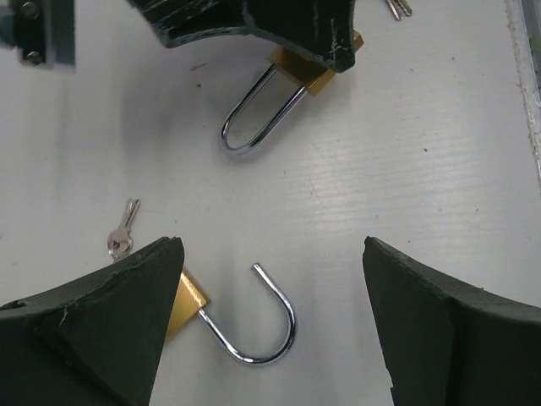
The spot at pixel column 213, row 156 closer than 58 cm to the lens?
yep
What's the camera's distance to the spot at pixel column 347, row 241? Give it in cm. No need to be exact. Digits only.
23
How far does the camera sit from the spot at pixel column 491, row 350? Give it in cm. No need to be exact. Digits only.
6
